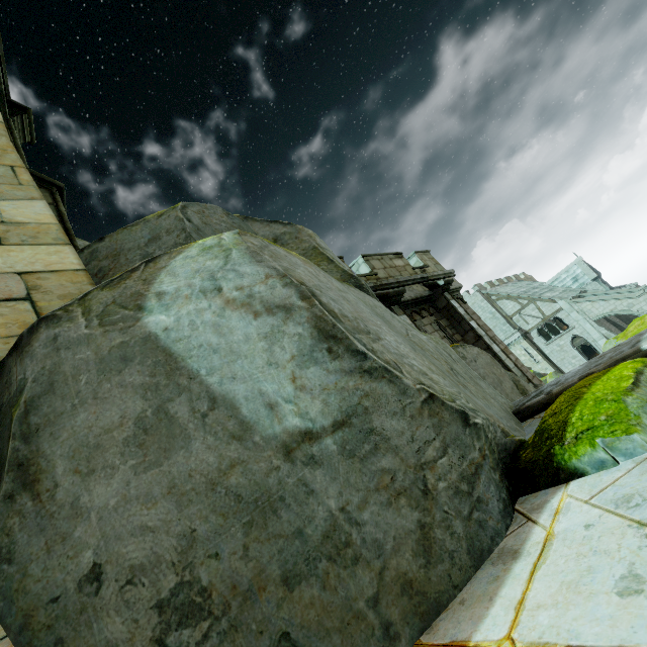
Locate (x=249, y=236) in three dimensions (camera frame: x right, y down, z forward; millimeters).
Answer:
(-566, -666, 2463)

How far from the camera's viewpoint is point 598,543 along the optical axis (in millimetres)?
1271

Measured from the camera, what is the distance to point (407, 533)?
1612 millimetres

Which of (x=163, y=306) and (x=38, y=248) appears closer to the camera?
(x=163, y=306)

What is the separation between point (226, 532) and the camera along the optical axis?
1.47 metres

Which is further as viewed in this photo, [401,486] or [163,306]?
[163,306]

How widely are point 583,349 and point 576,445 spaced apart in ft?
163

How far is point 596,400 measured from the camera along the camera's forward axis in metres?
2.02

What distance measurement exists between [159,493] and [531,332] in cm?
4213

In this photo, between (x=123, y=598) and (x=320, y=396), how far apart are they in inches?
47.5

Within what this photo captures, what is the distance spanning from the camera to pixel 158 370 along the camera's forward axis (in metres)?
1.74

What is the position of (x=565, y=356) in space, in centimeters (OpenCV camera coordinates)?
(2566, 348, 3428)

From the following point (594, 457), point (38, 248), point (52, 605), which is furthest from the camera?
point (38, 248)

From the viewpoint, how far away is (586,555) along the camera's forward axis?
1253 mm

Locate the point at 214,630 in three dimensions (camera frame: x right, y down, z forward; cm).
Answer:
(-46, 129, 136)

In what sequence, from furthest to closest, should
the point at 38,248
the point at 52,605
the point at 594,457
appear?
the point at 38,248 > the point at 594,457 > the point at 52,605

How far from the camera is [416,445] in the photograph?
5.90ft

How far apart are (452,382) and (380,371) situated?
1147mm

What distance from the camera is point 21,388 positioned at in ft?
5.75

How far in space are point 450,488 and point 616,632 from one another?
853 millimetres

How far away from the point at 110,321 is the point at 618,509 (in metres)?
2.66

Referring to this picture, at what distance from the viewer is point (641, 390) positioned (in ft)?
6.35

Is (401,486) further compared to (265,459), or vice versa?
(401,486)
